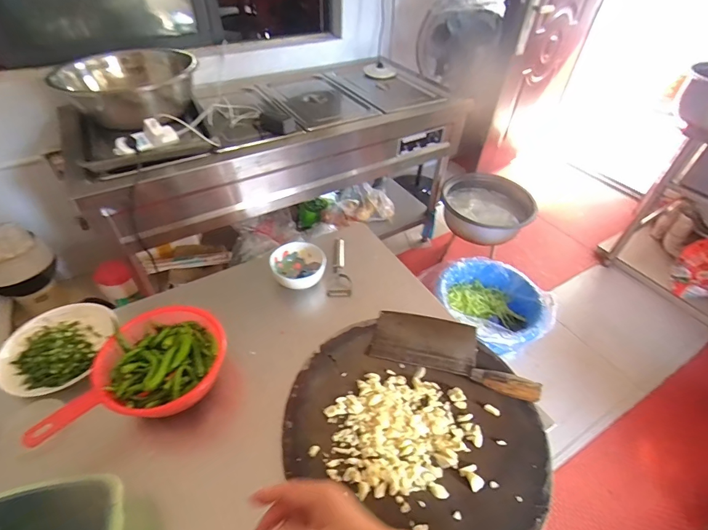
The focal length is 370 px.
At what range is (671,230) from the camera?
6.731 feet

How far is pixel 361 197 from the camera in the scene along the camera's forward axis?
1871 mm

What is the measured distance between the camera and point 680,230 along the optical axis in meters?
1.996

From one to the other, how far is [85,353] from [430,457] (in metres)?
0.600

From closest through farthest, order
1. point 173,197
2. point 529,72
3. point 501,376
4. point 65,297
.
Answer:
point 501,376 < point 65,297 < point 173,197 < point 529,72

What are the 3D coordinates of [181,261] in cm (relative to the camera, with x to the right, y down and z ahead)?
(-72.5, -1.7, 152.9)

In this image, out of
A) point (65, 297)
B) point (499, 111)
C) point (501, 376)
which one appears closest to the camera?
point (501, 376)

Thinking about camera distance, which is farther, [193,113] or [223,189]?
[223,189]

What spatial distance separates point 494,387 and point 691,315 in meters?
2.072

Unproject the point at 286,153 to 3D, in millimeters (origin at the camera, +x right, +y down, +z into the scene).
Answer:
(-375, -622, 2022)

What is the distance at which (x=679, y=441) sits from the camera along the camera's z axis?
64.94 inches

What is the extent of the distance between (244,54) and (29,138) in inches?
36.04

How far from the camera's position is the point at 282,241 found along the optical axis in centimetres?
171.5

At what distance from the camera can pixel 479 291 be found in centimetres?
151.5

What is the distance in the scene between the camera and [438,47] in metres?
1.696

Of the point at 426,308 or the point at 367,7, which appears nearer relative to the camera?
the point at 426,308

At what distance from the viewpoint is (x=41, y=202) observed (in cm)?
147.0

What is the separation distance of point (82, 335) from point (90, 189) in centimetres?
56.2

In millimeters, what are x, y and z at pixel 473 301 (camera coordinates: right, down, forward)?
(466, 143, 1435)

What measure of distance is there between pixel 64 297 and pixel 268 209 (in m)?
1.072

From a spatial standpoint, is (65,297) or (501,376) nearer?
(501,376)

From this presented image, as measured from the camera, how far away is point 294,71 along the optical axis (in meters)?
1.668

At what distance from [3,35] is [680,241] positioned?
336.9cm
